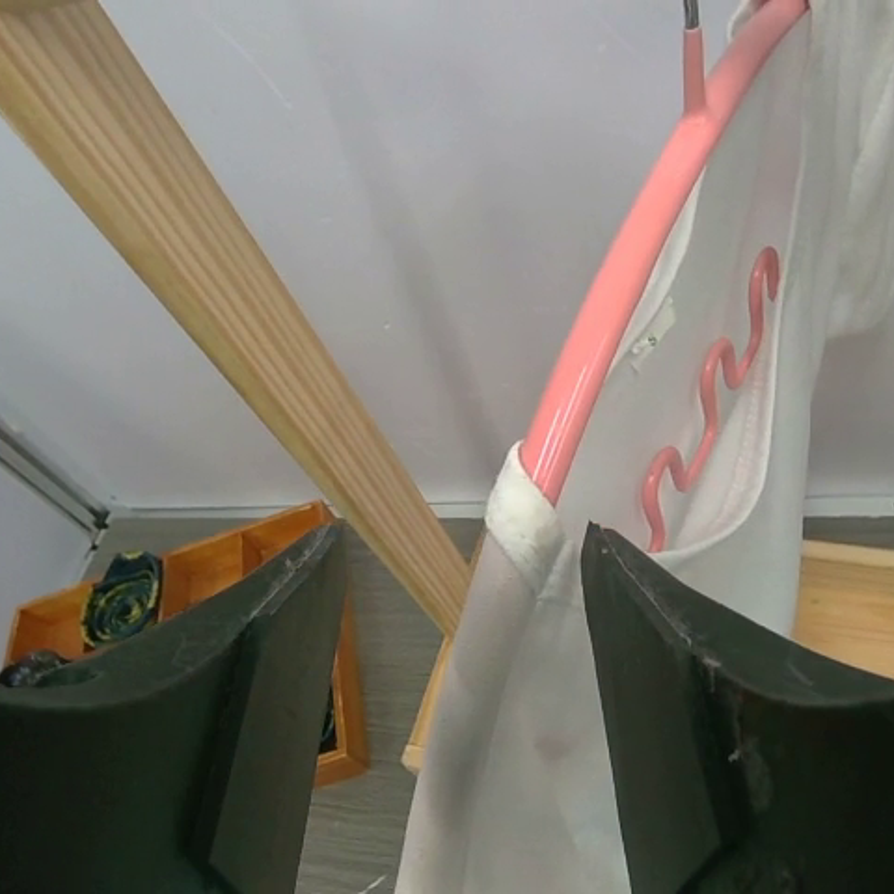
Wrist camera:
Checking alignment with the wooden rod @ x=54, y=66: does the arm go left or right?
left

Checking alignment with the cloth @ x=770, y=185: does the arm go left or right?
right

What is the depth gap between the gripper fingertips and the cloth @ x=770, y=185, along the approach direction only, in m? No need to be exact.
0.14 metres

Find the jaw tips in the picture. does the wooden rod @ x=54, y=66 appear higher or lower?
higher

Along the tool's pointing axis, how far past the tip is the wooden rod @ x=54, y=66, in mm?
141 millimetres

